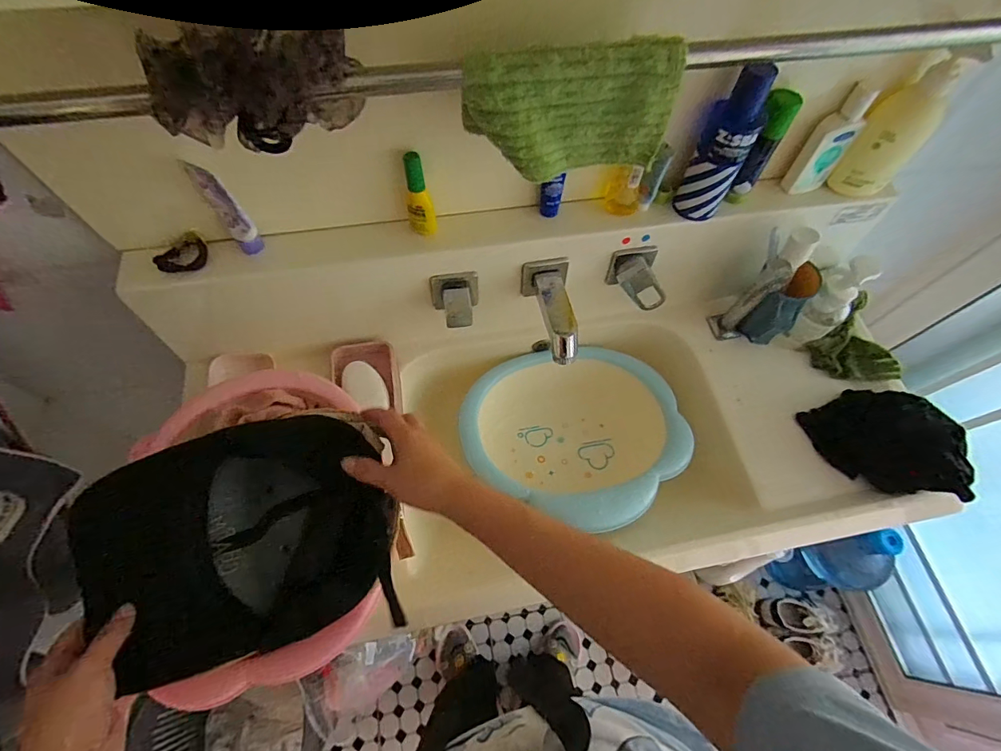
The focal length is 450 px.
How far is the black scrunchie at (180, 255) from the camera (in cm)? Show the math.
Edges: (160, 271), (204, 240)
Actual size ≈ 6.1 cm
Size in pixels = sqrt((204 - 160)^2 + (271 - 240)^2) = 54 px
Distance = focal length * actual size / size in pixels = 450 * 6.1 / 54 = 50.8 cm
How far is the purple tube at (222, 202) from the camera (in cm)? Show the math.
Edges: (185, 161), (257, 253)
Actual size ≈ 12.7 cm
Size in pixels = sqrt((257 - 185)^2 + (253 - 161)^2) = 117 px
Distance = focal length * actual size / size in pixels = 450 * 12.7 / 117 = 48.8 cm
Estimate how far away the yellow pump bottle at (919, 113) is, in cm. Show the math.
Edges: (967, 47), (842, 196)
Actual size ≈ 22.6 cm
Size in pixels = sqrt((967 - 842)^2 + (196 - 47)^2) = 194 px
Distance = focal length * actual size / size in pixels = 450 * 22.6 / 194 = 52.4 cm
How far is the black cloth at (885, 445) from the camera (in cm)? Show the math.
Edges: (795, 423), (968, 441)
Actual size ≈ 22.0 cm
Size in pixels = sqrt((968 - 795)^2 + (441 - 423)^2) = 174 px
Distance = focal length * actual size / size in pixels = 450 * 22.0 / 174 = 56.9 cm
